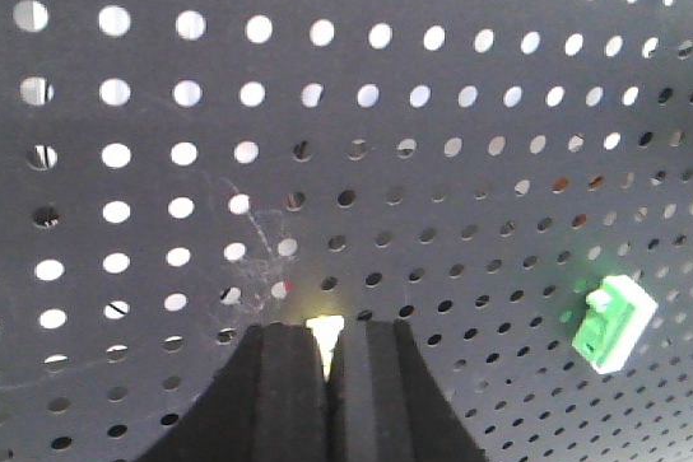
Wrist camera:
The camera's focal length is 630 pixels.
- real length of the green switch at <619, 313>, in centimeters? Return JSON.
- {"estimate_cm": 3.8}
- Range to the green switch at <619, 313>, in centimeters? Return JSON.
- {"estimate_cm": 24.6}
